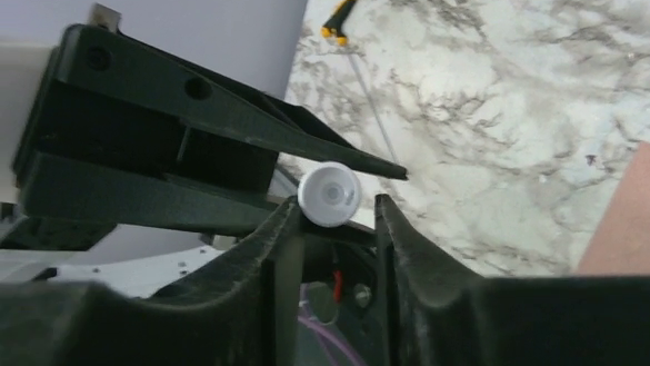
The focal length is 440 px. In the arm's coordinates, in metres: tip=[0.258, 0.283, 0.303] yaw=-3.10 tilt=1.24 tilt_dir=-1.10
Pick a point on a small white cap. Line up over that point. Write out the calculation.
Small white cap: pixel (329, 194)
Where the gripper would land: (647, 207)
Offset right in the image ≈ 0.010 m (measured parallel to the ground, though from here the point appears left of the landing spot)
Offset up in the image ≈ 0.003 m
Image right, in the arm's axes = (cos(yaw), sin(yaw)) = (cos(-3.10), sin(-3.10)) = (-0.999, -0.042)
Image up, in the arm's axes = (-sin(yaw), cos(yaw)) = (0.042, -0.999)
Move = offset right × image right + offset up × image up = 0.010 × (-0.999, -0.042) + 0.003 × (0.042, -0.999) = (-0.010, -0.003) m
New position = tip + move = (0.258, 0.283) + (-0.010, -0.003) = (0.248, 0.280) m
Length of the move = √((-0.010)² + (-0.003)²) = 0.010 m
Lined up already (within 0.02 m)? 0.010 < 0.02, so yes
